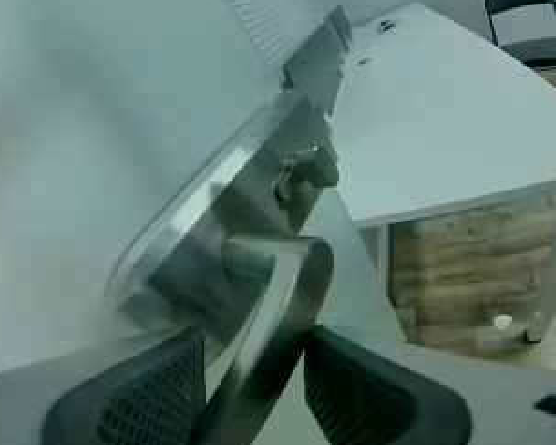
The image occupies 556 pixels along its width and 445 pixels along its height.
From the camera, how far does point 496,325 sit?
87.8 cm

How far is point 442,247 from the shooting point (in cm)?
122.1

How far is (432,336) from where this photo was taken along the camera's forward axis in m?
0.986

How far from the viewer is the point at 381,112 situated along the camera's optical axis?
0.802m

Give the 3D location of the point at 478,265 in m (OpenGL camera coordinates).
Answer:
(0.871, -0.201, -1.074)

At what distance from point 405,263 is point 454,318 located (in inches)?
13.77

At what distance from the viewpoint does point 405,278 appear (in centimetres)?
121.8

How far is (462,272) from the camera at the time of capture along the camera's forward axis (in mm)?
1093

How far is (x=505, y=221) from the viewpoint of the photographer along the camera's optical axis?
43.94 inches

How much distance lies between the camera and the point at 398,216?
1.692ft

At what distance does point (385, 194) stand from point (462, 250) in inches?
34.54

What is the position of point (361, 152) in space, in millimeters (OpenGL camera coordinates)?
(224, 183, -701)
